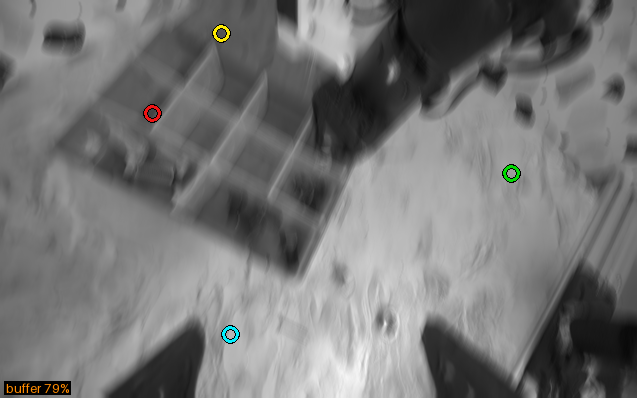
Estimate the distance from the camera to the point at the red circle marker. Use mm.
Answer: Close to 307 mm.
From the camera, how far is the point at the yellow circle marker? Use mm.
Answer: Depth: 353 mm.
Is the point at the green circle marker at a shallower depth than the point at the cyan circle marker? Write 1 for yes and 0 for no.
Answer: 0
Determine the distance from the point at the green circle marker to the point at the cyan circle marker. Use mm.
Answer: Somewhere around 497 mm.
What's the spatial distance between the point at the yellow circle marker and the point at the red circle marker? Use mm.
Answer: I'd say 162 mm.
